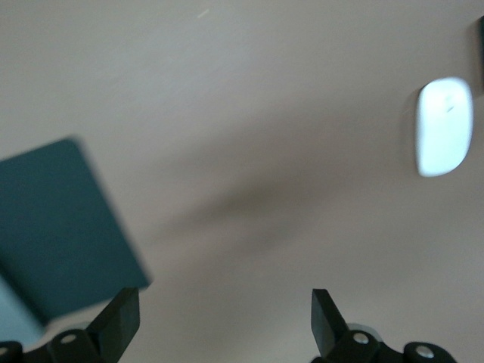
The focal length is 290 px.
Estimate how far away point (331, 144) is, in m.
0.352
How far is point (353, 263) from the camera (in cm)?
40.3
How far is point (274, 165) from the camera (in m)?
0.353
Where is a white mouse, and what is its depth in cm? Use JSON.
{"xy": [444, 106], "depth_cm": 32.7}
